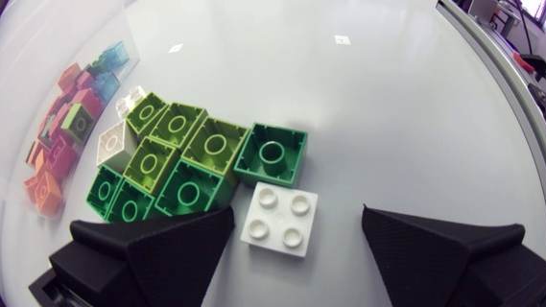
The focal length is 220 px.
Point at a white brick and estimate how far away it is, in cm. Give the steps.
Location: (280, 220)
Edge pixels: (248, 210), (312, 226)
Size in the image = √((312 - 248)² + (226 - 210)²) = 66 px
Physical size ≈ 3.1 cm
Distance from the camera = focal length × physical size / size in the image = 220 × 3.1 / 66 = 10.3 cm
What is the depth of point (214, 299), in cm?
9.4
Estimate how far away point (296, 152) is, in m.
0.12
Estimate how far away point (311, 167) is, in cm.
13.3
